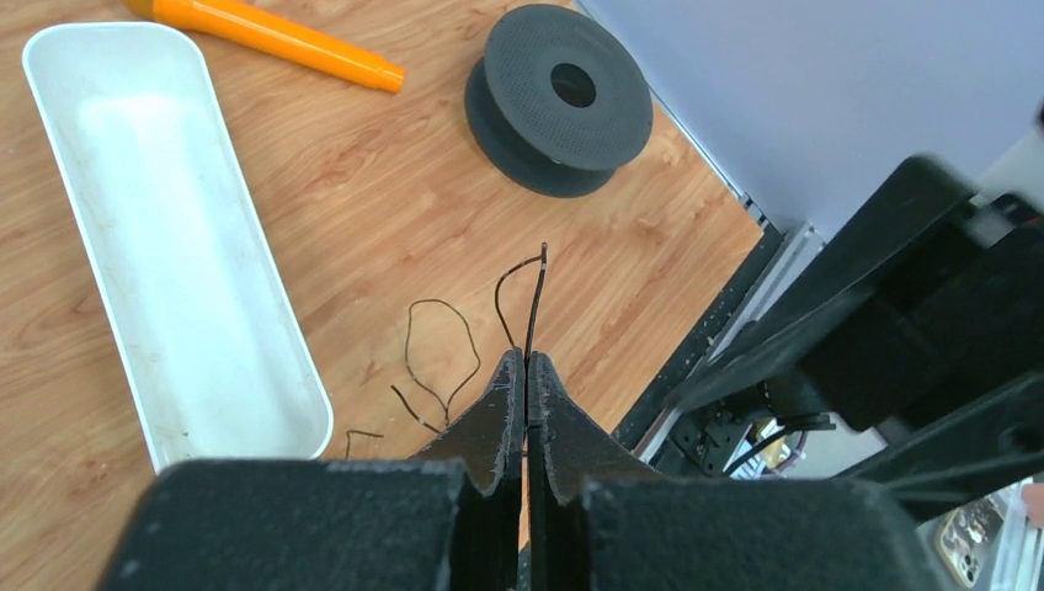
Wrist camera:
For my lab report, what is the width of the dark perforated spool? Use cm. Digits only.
18.2
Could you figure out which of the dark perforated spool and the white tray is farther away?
dark perforated spool
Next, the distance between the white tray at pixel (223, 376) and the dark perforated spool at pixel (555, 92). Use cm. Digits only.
40.6
